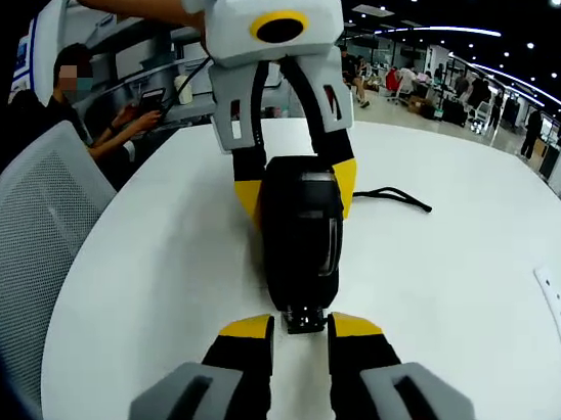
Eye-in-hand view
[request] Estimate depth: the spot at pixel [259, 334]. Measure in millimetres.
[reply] 85 mm
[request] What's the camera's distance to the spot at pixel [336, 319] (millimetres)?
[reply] 97 mm
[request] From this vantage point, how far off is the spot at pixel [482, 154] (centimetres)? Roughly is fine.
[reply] 37 cm
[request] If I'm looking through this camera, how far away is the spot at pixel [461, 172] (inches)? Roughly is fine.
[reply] 11 in
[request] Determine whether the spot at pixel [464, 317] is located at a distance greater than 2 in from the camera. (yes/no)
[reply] yes
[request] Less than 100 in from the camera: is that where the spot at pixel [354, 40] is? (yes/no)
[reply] no
